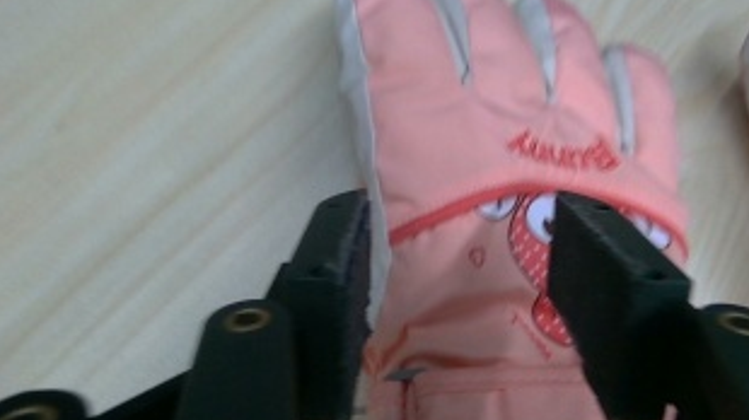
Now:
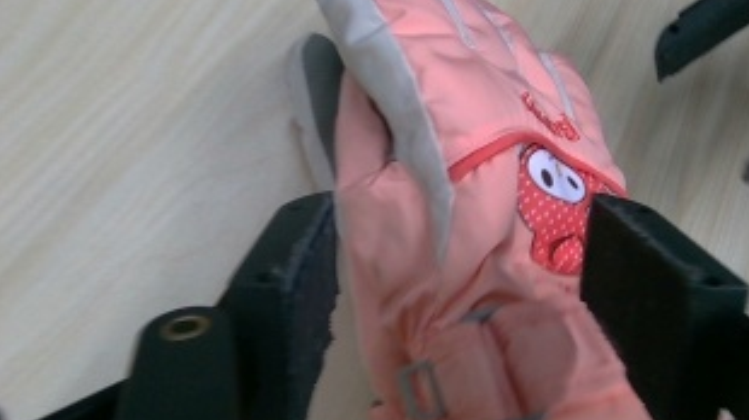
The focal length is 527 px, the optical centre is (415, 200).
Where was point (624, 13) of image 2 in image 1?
out of view
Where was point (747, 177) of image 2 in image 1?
moved
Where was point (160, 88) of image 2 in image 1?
hidden
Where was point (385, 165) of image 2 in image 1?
moved
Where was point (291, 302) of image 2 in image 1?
on the gripper
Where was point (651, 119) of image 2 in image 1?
out of view
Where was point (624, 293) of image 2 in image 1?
on the gripper
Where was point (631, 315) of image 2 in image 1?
on the gripper
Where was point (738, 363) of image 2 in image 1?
on the gripper
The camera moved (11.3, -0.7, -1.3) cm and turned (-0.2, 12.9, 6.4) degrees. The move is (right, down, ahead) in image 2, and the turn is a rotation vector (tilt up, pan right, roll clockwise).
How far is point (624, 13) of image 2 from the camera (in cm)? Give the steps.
Same point in image 1: out of view, so can't triangulate
Depth ≈ 29.0 cm
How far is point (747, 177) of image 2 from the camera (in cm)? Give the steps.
Same point in image 1: it moved, so can't triangulate
Depth ≈ 17.4 cm
